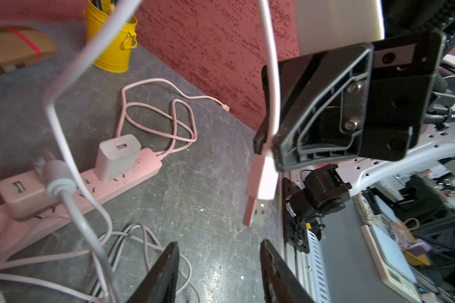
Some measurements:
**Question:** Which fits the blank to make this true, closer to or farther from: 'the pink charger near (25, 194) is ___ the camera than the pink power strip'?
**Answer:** Closer to

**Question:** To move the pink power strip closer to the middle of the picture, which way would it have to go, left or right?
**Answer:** Right

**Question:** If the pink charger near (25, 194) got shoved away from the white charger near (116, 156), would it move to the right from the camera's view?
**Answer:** No

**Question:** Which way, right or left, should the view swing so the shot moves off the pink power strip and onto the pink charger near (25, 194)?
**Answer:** Left

